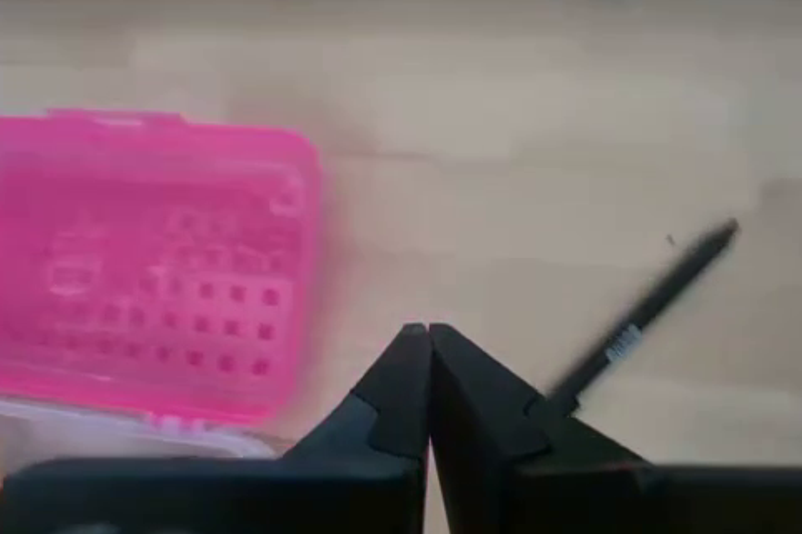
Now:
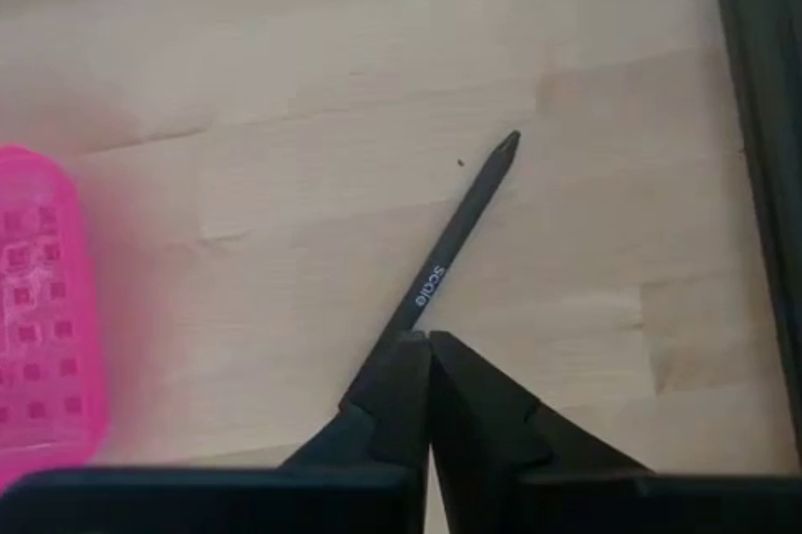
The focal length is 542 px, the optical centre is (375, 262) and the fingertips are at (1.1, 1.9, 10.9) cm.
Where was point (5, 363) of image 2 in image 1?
[212, 314]
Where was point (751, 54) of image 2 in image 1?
out of view
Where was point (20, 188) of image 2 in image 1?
[280, 170]
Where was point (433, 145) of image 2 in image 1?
[646, 218]
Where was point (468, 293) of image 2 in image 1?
[655, 360]
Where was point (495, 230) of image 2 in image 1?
[691, 309]
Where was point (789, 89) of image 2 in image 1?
out of view
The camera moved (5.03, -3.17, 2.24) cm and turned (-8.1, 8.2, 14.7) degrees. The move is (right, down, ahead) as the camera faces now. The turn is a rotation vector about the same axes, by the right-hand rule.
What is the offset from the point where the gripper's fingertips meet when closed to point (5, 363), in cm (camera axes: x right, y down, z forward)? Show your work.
Match in image 1: (212, 314)
Lens distortion: small
Corrected for the turn = (212, 314) rotated by (8.1, -8.2, -14.7) degrees = (136, 290)
Shift in x = 136 - 5 = 131 px
Pixels from centre = 136 - 375 = -239 px
Depth = (focal length × move right - pixels from centre × move ahead) / shift = (542 × 5.03 - (-239) × 2.24) / 131 = (2726.26 - (-535.36)) / 131 = 3261.62 / 131 = 24.9 cm
Right of the camera ≈ -17.2 cm
Down from the camera ≈ 4.7 cm
From the fingertips = (right, down, depth) - fingertips = (-17.2, 4.7, 24.9) - (1.1, 1.9, 10.9) = (-18.3, 2.8, 14.0) cm
Between the fingers? no
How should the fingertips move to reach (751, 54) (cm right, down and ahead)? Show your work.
Match in image 1: out of view, so can't triangulate
Depth by eye ≈ 21.0 cm
Right of the camera ≈ 14.8 cm
Down from the camera ≈ -8.2 cm
From the fingertips = (right, down, depth) - fingertips = (14.8, -8.2, 21.0) - (1.1, 1.9, 10.9) = (13.7, -10.1, 10.1) cm
Between the fingers? no
